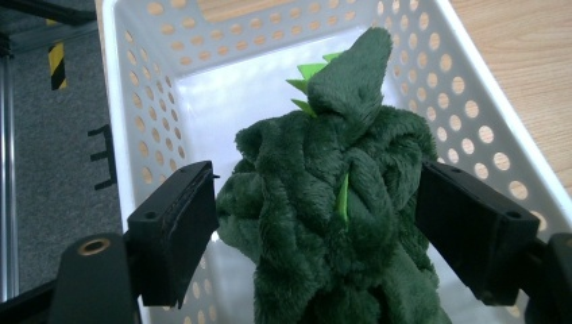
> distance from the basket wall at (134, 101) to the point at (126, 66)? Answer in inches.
0.7
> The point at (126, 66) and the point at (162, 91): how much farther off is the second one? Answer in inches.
1.6
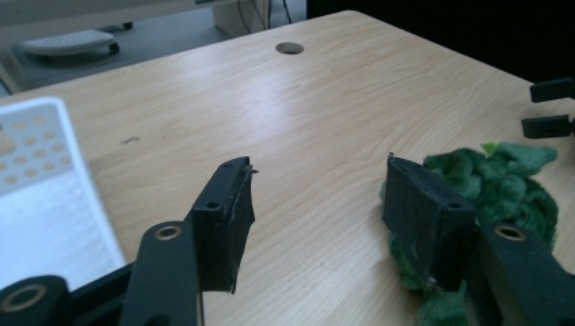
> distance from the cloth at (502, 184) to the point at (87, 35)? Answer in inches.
77.0
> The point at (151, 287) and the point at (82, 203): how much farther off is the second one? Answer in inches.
8.2
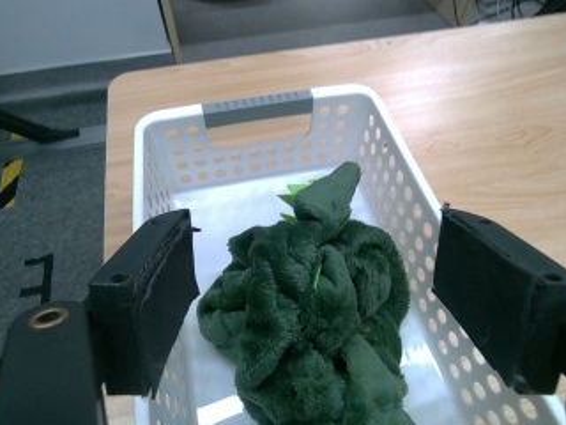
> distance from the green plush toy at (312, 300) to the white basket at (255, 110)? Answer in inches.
6.2
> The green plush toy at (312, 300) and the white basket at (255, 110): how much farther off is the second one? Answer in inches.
4.2
